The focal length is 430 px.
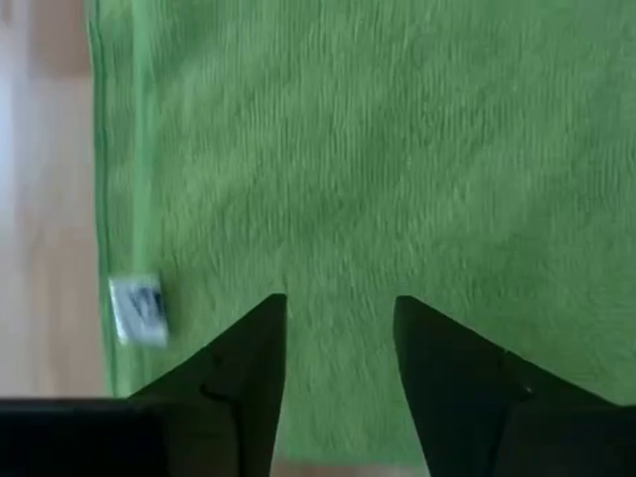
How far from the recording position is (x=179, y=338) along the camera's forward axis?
0.141m

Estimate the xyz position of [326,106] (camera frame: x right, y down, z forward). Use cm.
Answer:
(0.3, -4.0, 13.1)

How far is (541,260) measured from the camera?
0.399 feet

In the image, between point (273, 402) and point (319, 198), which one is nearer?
point (273, 402)

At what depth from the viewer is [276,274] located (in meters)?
0.135

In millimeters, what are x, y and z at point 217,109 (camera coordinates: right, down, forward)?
(-32, -41, 137)

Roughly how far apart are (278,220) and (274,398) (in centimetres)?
6.1

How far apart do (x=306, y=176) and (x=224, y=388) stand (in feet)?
0.274

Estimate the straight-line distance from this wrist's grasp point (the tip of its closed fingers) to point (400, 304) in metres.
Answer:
0.014

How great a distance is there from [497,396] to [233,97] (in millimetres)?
113

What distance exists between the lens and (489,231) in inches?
4.87

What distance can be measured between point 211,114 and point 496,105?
8.6 centimetres

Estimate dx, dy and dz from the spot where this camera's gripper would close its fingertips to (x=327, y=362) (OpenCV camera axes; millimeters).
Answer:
(-5, 18, 23)

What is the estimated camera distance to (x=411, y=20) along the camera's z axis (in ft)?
0.414

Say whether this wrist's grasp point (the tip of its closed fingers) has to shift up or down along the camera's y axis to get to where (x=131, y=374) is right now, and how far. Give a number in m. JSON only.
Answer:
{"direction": "down", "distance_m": 0.027}

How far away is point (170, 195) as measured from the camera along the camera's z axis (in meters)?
0.141

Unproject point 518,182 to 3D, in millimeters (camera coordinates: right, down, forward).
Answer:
(57, -16, 122)

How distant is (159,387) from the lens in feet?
0.197

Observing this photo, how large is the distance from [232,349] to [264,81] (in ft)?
0.301

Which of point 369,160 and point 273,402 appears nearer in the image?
point 273,402

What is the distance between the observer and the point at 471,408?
0.226 feet

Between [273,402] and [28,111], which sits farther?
[28,111]

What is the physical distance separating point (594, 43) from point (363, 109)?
6.5cm

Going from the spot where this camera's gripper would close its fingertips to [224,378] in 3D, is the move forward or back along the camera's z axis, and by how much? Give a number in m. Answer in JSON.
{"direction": "back", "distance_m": 0.047}

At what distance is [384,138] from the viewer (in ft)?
0.421
